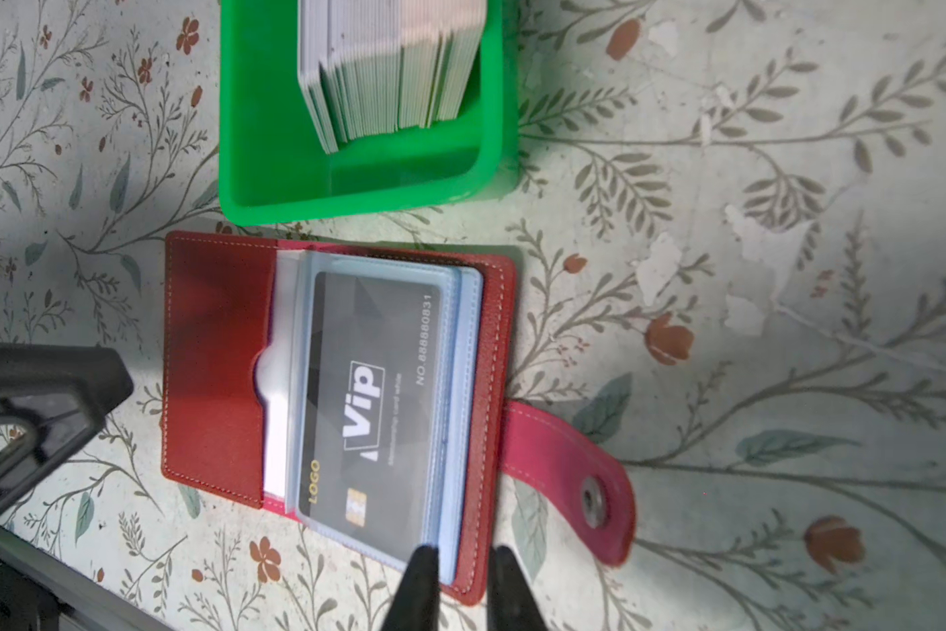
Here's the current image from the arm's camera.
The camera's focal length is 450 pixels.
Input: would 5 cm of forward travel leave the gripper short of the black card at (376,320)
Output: yes
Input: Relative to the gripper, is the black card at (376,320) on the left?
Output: yes
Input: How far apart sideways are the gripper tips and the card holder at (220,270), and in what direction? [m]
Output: 0.098 m to the left
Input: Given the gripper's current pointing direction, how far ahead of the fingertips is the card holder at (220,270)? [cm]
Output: around 11.3 cm
